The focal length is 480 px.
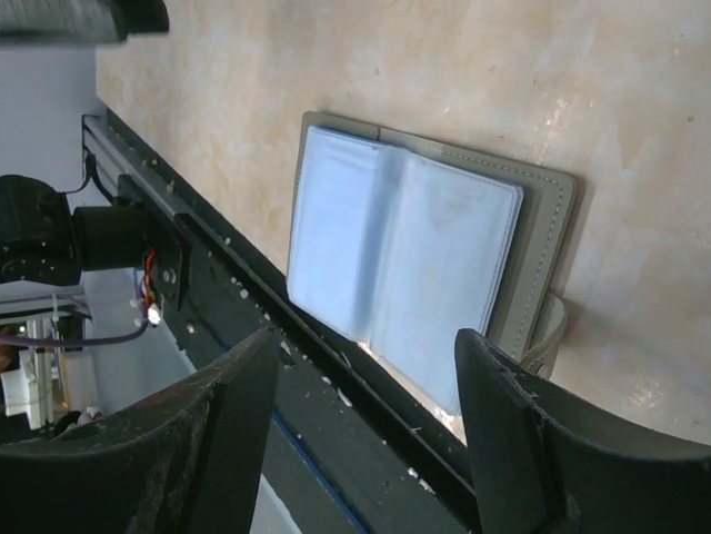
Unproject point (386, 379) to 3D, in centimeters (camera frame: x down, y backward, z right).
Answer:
(5.9, -25.2, 1.6)

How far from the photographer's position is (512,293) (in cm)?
17.2

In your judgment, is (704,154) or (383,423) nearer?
(704,154)

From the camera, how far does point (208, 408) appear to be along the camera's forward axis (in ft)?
0.28

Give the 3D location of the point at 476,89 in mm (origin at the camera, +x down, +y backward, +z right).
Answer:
(-69, -184, 47)

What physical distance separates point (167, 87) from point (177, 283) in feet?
0.57

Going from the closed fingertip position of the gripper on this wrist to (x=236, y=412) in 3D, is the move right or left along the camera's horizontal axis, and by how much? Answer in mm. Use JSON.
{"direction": "left", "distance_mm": 28}

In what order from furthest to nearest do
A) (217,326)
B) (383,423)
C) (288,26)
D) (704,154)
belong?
1. (217,326)
2. (288,26)
3. (383,423)
4. (704,154)

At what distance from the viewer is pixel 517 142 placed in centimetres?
17.3

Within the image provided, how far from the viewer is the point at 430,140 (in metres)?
0.20

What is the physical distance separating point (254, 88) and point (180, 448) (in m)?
0.28

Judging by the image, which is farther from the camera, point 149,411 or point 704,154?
point 704,154

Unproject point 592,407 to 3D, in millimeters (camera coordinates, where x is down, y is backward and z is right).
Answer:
(25, -84, 43)

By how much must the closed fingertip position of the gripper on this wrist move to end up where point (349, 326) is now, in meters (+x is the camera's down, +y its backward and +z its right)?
(0.007, -0.085, -0.006)

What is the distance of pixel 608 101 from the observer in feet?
0.48

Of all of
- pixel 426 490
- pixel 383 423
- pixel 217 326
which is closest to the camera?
pixel 426 490

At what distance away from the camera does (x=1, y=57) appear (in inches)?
24.03

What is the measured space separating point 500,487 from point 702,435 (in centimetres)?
8.3

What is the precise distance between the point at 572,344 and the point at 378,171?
0.10 metres

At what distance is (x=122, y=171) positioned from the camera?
566mm

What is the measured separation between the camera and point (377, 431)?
0.836ft

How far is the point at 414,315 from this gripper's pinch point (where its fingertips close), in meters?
0.06

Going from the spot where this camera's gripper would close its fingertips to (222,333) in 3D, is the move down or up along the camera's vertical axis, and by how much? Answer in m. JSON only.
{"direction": "down", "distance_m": 0.032}

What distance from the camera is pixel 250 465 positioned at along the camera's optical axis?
11.5cm

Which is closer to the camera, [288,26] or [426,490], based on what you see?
[426,490]

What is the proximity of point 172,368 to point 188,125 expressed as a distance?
239 millimetres

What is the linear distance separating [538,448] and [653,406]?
0.320ft
